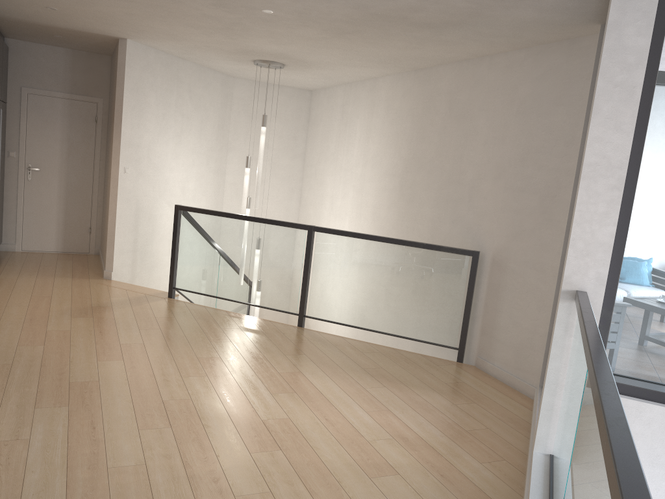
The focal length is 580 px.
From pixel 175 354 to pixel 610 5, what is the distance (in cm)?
368

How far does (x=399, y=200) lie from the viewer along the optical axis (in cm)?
637

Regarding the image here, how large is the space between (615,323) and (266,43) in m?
4.19

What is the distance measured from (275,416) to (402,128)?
382 centimetres

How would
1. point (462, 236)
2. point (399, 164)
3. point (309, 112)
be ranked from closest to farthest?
point (462, 236), point (399, 164), point (309, 112)

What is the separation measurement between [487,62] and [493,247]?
5.41 feet

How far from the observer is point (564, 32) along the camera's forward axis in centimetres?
409

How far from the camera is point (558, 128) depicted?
14.1 ft

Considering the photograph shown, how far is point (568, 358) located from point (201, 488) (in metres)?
1.94

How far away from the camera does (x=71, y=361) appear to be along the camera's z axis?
411 centimetres

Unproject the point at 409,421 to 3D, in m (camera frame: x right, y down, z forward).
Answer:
(0.50, 1.12, 3.76)

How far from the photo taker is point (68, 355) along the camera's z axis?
4221 millimetres

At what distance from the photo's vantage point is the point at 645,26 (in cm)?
271

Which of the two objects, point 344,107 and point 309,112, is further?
point 309,112

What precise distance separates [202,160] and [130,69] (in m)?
1.81

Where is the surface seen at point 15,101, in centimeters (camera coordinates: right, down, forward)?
(-405, -188, 734)

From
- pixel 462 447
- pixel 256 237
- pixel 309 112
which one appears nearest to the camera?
pixel 462 447

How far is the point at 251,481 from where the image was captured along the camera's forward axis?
2844mm

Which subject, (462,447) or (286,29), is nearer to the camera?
(462,447)

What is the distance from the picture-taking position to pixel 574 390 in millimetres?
2355

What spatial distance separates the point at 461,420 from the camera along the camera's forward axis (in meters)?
3.86

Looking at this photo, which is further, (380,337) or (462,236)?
(380,337)

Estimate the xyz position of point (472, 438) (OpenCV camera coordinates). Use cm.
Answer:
(88, 118, 361)
